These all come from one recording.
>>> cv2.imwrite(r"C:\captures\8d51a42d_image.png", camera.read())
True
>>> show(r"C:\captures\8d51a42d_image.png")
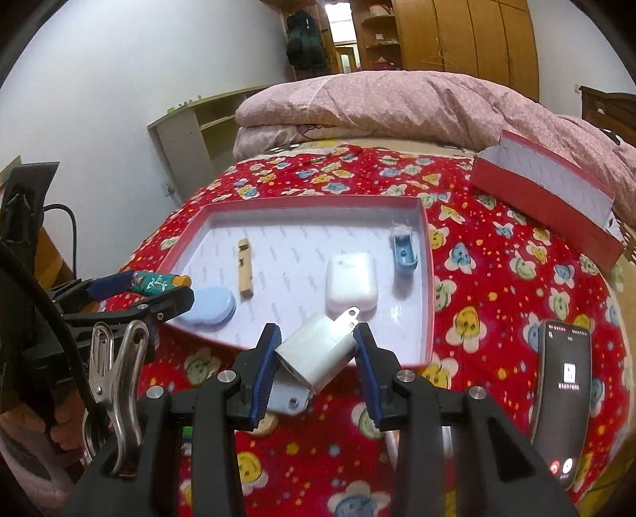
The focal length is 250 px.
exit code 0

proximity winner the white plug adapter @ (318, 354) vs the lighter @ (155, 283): the white plug adapter
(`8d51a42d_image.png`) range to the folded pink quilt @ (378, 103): 56.9cm
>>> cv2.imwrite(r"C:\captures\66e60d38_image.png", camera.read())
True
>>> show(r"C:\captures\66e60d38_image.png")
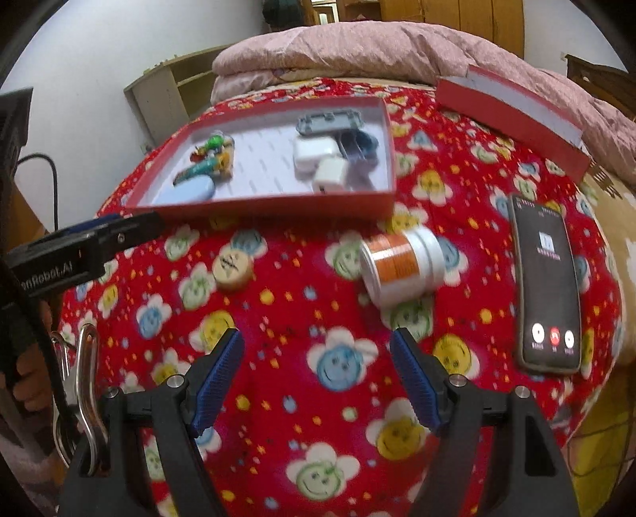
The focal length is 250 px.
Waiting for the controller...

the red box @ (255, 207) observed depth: 18.3cm
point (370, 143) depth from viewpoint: 20.2cm
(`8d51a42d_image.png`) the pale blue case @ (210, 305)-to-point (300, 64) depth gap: 198.2cm
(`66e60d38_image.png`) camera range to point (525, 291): 13.4cm
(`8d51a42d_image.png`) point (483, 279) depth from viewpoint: 19.7cm
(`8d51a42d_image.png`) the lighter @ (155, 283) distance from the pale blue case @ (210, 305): 6.5cm
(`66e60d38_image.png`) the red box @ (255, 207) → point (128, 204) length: 17.3cm
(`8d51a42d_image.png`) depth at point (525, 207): 24.6cm
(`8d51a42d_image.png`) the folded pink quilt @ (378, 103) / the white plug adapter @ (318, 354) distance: 70.6cm
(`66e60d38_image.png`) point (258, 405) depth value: 13.2cm
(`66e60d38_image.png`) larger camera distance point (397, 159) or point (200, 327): point (397, 159)
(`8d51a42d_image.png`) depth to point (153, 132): 109.4cm
